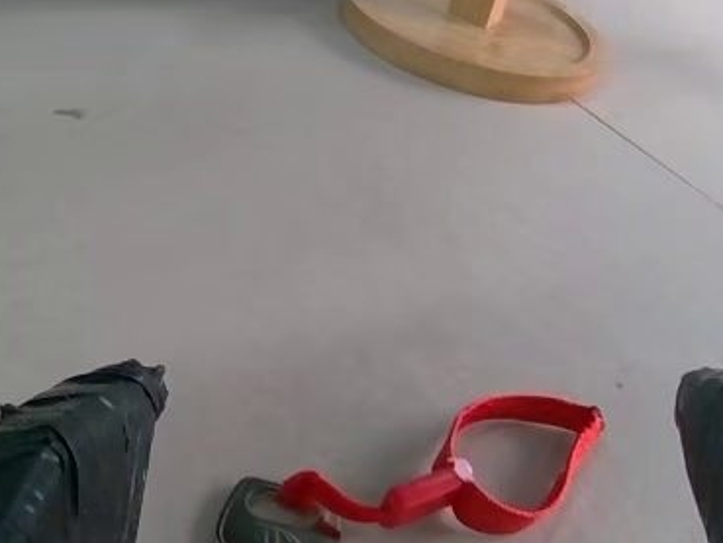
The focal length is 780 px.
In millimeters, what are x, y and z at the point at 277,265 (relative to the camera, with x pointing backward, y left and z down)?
(-211, 23, -1)

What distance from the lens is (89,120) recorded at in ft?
0.799

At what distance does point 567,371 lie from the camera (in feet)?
0.684

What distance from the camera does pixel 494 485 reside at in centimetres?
17.4

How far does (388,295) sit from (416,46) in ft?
0.473

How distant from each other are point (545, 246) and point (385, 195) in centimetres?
5.5

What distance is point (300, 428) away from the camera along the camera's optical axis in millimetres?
172

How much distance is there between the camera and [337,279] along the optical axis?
214 mm

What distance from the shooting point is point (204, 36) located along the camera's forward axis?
0.310 metres

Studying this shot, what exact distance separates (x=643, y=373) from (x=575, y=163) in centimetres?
11.2

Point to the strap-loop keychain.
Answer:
(477,477)

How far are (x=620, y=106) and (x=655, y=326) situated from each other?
0.153m

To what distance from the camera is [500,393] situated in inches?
7.72

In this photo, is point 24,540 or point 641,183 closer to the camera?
point 24,540

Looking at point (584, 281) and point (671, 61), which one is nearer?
point (584, 281)

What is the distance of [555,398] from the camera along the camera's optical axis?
0.186 metres

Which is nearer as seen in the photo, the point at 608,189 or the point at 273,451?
the point at 273,451

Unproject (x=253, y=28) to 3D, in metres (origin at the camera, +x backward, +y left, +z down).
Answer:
(-0.326, 0.045, -0.100)
